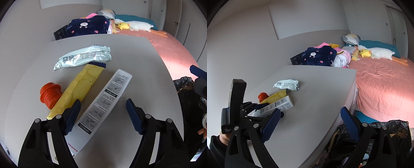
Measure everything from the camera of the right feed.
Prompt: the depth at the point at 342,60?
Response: That's 27.4 inches.

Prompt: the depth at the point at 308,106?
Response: That's 8.4 inches.

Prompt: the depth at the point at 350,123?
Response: That's 3.1 inches.

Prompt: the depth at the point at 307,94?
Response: That's 10.0 inches.

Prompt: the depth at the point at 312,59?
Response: That's 21.5 inches.

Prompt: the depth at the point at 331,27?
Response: That's 39.5 inches.

